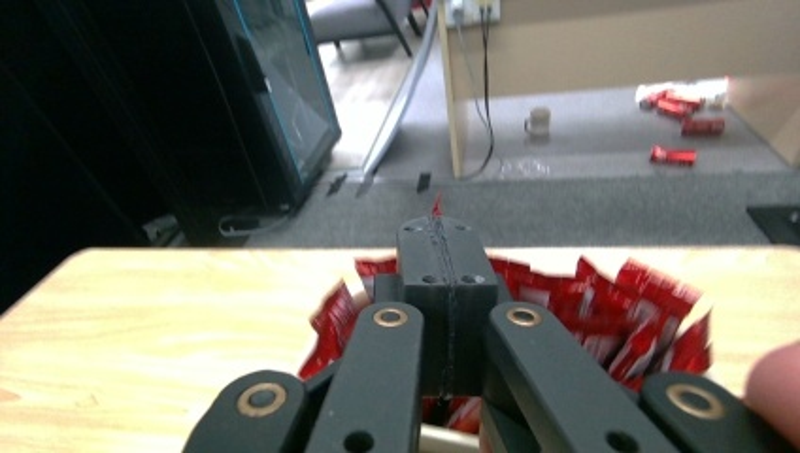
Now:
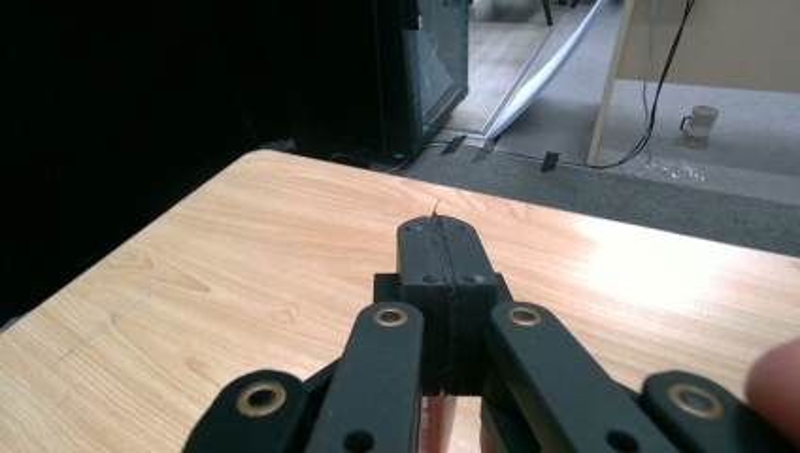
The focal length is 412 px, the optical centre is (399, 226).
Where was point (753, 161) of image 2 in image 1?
[584, 146]
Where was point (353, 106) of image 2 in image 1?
[225, 171]
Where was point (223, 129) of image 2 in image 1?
[91, 221]
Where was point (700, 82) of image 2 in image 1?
[517, 93]
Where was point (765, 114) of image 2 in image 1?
[588, 105]
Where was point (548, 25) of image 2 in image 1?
[408, 57]
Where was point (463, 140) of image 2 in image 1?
[344, 178]
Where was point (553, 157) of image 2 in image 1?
[426, 177]
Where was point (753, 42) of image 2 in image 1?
[543, 57]
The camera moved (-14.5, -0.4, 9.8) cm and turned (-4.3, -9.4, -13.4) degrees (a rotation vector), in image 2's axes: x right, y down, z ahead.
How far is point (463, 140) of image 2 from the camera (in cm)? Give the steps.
Same point in image 1: (344, 178)
Lens distortion: small
With the camera's turn undone = (344, 178) rotated by (4.3, 9.4, 13.4) degrees = (427, 143)
Disparity in x = 427 − 463 = -36 px
Pixels from centre = 427 − 399 = 28 px
Depth = (focal length × move right − pixels from centre × move ahead) ÷ disparity = (412 × (-14.5) − 28 × 9.8) ÷ (-36) = (-5974 − 274.4) ÷ (-36) = -6248.4 ÷ (-36) = 173.6 cm
